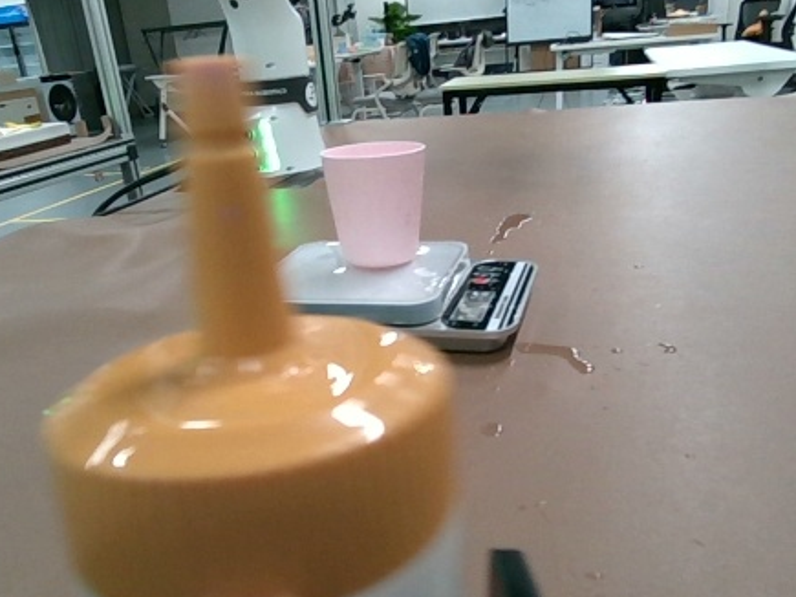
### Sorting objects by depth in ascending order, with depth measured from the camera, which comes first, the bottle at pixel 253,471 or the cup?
The bottle

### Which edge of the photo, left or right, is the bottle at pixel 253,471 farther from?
Right

